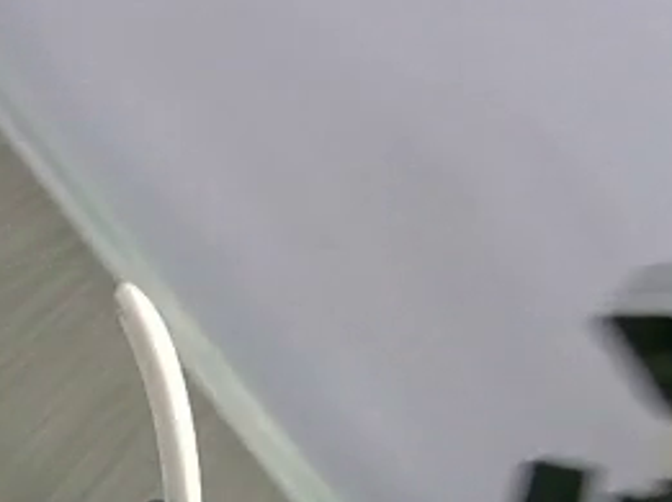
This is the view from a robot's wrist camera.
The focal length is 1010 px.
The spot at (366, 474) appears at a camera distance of 76 cm.
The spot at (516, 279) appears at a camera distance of 67 cm.
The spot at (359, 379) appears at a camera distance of 73 cm.
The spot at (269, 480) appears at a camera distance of 64 cm.
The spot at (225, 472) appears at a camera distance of 61 cm.
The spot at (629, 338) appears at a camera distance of 28 cm.
